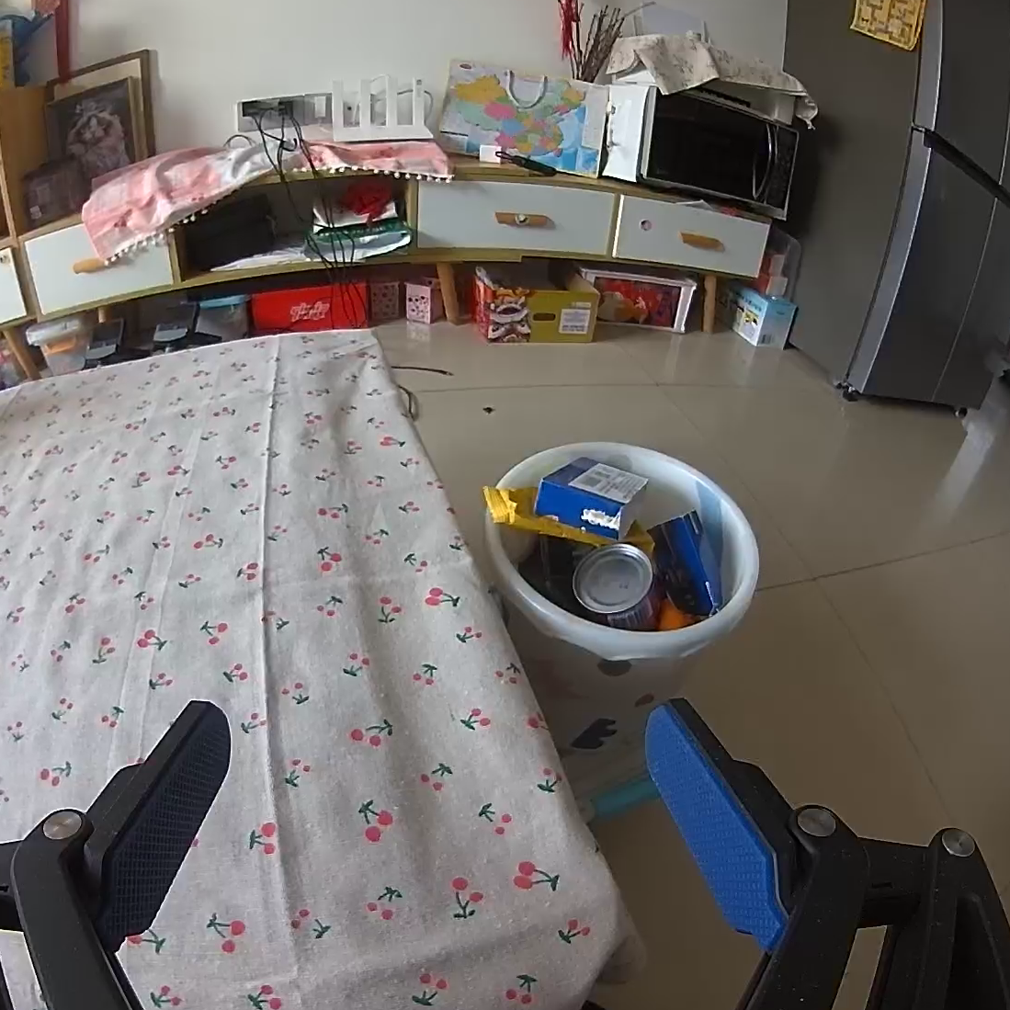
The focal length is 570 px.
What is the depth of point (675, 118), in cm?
93.1
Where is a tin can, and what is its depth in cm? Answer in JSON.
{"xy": [617, 587], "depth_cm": 33.7}
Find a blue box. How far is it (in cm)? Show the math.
Position in the image: (591, 496)
Edges: (542, 479), (631, 509)
Size in pixels = sqrt((631 - 542)**2 + (509 - 479)**2) = 94 px
Physical size ~ 5.8 cm
Depth = focal length * physical size / size in pixels = 570 * 5.8 / 94 = 35.2 cm
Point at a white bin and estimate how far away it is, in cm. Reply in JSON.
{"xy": [596, 678], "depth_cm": 34.0}
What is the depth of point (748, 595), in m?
0.31
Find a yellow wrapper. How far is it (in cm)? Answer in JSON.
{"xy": [509, 508], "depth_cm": 35.5}
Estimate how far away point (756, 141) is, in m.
0.96
